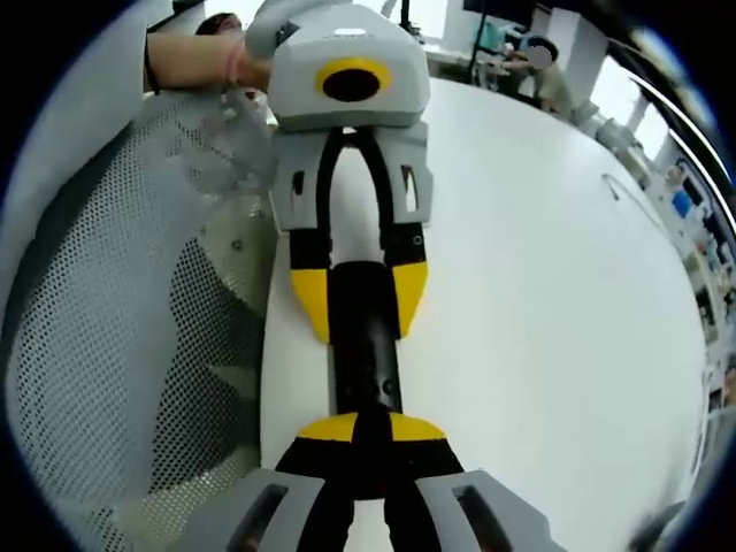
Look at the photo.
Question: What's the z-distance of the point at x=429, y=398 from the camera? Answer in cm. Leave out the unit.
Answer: 14.2

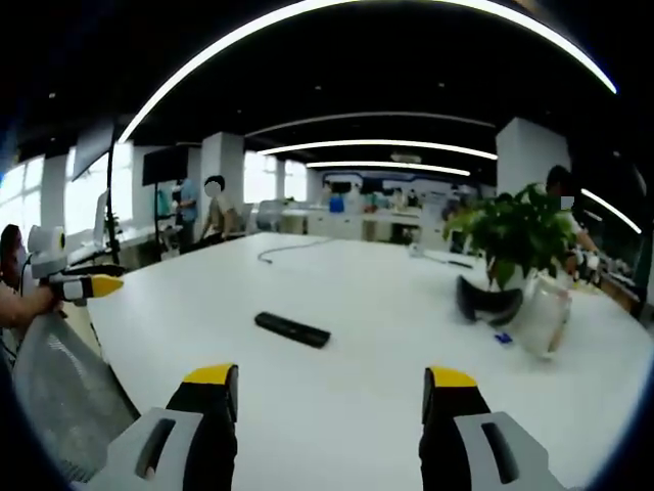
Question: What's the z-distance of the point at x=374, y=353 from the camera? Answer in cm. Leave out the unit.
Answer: 32.5

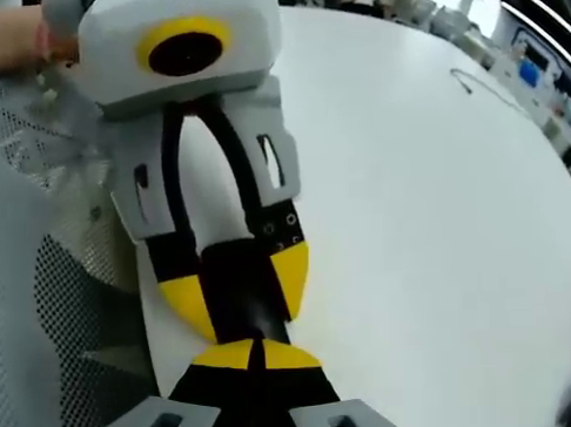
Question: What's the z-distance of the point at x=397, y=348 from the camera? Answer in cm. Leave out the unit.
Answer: 14.0

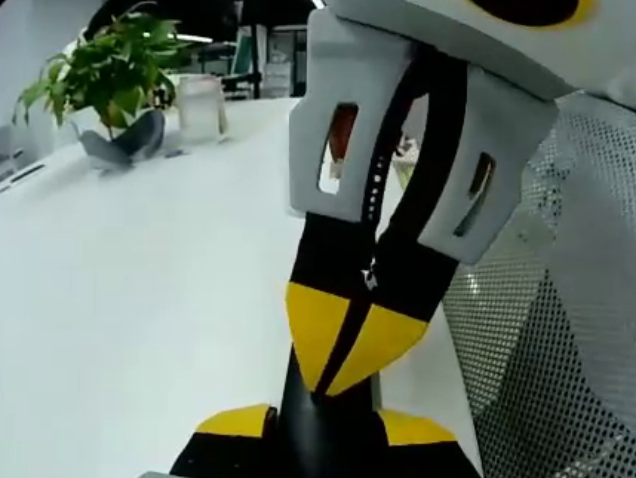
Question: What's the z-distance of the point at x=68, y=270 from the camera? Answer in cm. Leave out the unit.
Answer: 21.4

